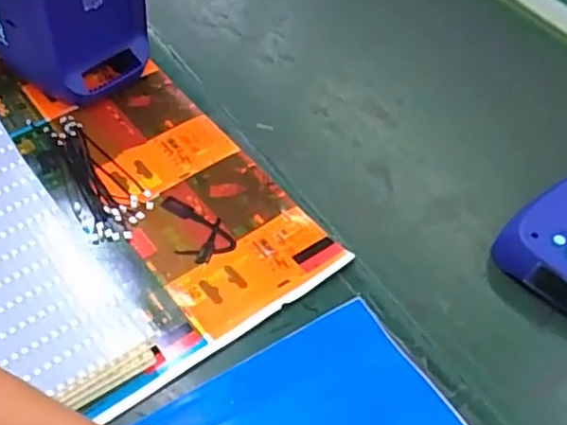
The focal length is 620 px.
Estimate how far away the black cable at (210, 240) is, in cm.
67.6
